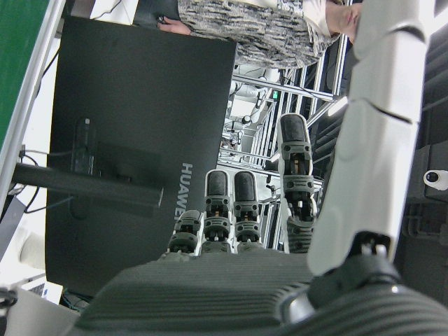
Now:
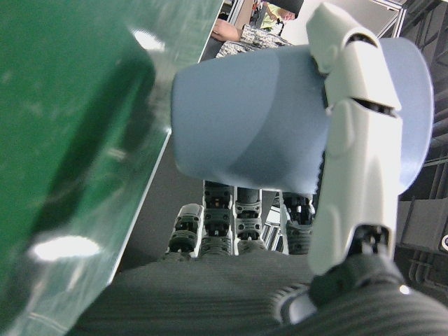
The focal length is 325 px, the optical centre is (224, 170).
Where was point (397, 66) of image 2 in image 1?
out of view
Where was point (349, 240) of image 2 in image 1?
moved
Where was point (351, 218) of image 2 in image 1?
moved
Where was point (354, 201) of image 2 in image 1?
moved
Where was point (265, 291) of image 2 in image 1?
on the gripper
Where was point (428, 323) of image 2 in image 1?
on the gripper
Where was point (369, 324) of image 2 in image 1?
on the gripper
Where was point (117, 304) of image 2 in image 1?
on the gripper
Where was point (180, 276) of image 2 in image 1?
on the gripper
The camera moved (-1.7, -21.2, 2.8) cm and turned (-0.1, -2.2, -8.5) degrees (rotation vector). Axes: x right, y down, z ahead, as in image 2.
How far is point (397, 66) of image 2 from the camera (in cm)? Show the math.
Same point in image 1: out of view, so can't triangulate
Estimated depth ≈ 12.3 cm
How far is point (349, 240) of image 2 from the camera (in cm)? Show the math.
Same point in image 1: it moved, so can't triangulate
Estimated depth ≈ 7.7 cm
